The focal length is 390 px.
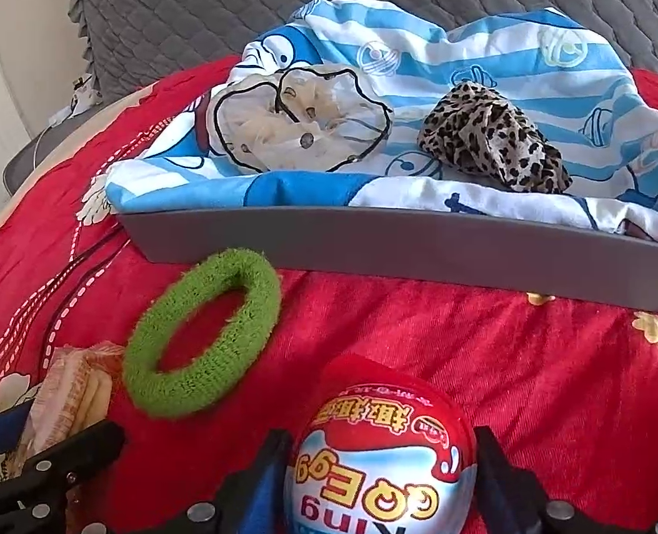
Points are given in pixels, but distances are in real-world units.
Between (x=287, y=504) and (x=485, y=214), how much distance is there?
11.3 cm

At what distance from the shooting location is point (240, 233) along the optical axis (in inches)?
6.91

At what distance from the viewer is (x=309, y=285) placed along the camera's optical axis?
17.3cm

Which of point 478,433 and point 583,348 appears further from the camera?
point 583,348

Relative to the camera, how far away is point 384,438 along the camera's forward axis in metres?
0.080

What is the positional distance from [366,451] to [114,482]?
119 millimetres

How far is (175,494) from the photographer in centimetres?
11.6

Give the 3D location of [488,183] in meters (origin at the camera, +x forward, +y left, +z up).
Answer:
(0.172, -0.075, 0.043)

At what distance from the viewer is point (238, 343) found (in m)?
0.142

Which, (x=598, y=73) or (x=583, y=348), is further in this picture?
(x=598, y=73)

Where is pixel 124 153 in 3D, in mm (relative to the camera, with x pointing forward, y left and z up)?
(319, 196, 115)

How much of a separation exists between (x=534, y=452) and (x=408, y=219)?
0.093 metres

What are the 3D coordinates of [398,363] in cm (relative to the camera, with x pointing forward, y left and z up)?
(13.4, -2.5, -3.5)

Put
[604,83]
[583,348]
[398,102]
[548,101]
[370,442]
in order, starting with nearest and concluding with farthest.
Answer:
[370,442] < [583,348] < [604,83] < [548,101] < [398,102]

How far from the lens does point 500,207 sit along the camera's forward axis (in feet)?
0.408

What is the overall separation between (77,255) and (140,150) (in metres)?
0.126

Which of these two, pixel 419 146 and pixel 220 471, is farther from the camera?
pixel 419 146

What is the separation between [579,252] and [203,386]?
149mm

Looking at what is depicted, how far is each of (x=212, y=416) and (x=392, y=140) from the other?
0.193m

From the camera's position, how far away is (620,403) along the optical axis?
0.097 meters

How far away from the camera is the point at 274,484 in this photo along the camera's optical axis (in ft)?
0.289

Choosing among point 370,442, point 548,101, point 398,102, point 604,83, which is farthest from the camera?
point 398,102

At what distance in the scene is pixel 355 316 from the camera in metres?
0.153
